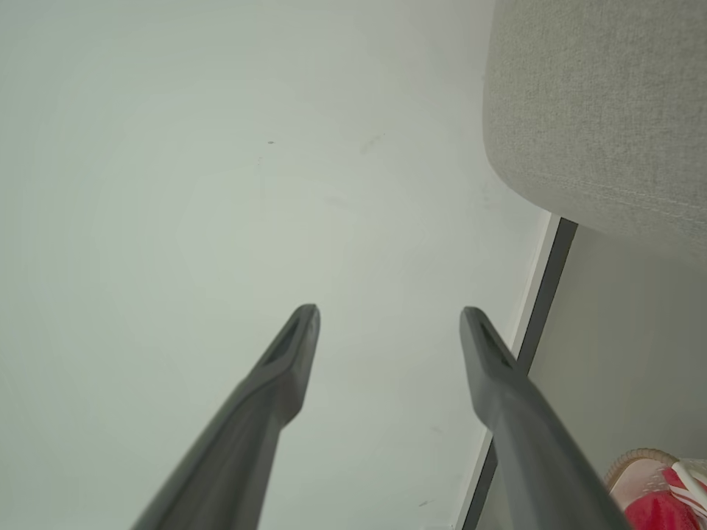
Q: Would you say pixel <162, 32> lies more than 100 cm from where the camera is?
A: no
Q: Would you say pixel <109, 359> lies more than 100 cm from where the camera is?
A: no
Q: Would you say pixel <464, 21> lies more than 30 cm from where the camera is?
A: yes
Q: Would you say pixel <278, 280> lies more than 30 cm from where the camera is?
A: yes
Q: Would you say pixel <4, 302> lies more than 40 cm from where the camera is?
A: yes
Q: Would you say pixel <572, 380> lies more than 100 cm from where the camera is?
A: no
